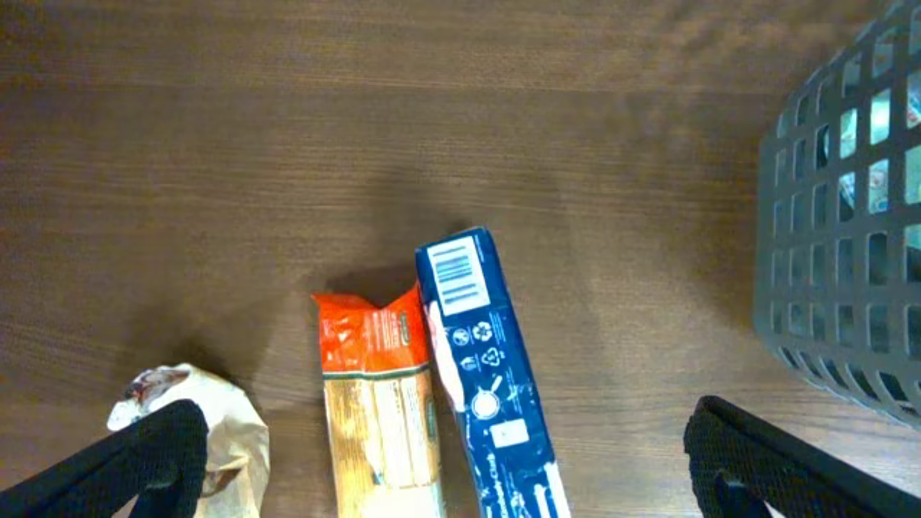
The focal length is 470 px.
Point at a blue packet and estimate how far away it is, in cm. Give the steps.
Position in the image: (478, 343)
Opposite edges: (448, 393), (530, 370)
Apparent span = √((530 − 448)² + (393 − 370)²) = 85 px
Physical span ≈ 5.5 cm
Distance = focal length × physical span ÷ apparent span = 470 × 5.5 ÷ 85 = 30.4 cm
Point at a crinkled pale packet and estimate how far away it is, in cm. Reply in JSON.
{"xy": [164, 386], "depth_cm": 33.0}
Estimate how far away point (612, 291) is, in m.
0.37
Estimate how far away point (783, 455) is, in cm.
6.7
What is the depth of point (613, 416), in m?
0.36
